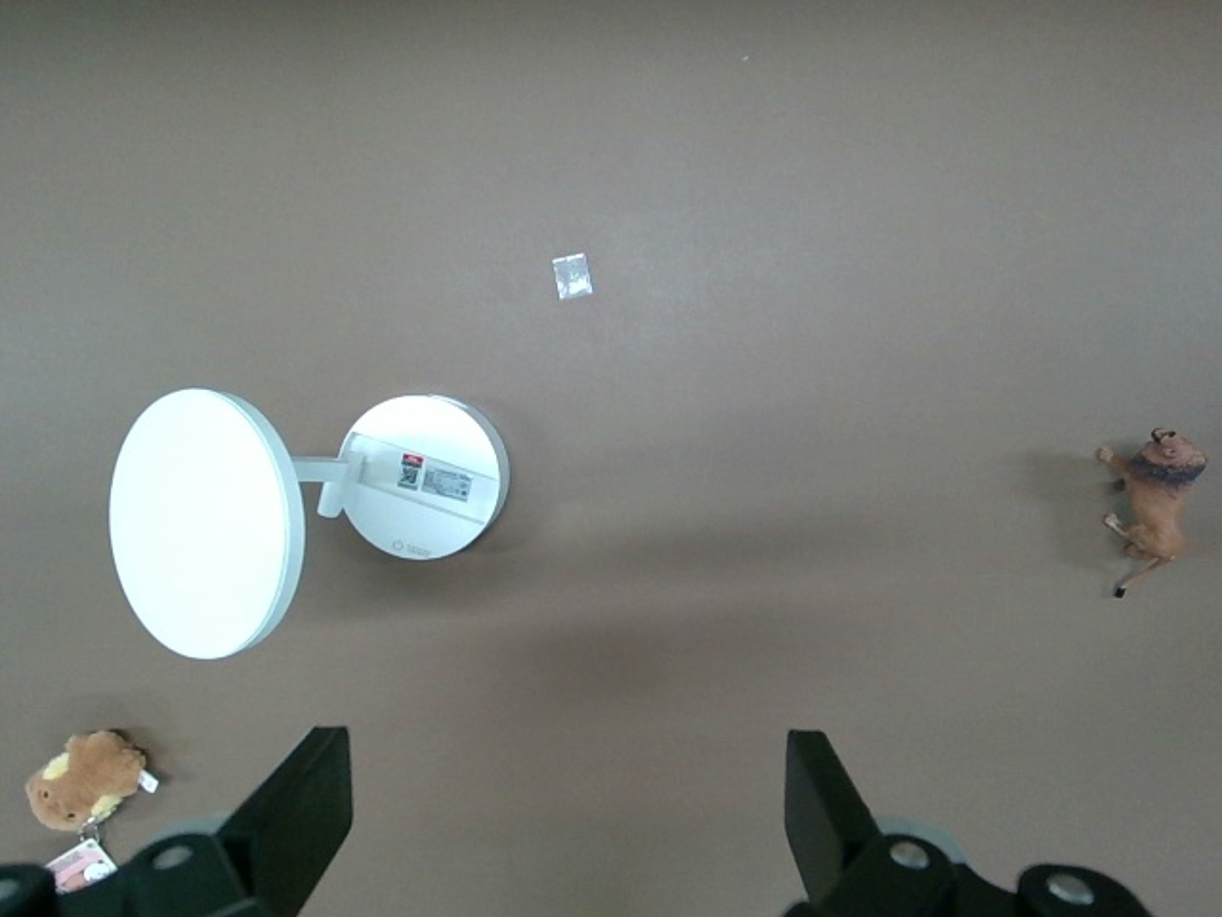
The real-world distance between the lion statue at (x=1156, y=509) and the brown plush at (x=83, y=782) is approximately 31.8 inches.
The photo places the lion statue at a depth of 19.5 inches.
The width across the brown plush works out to 2.3 inches.
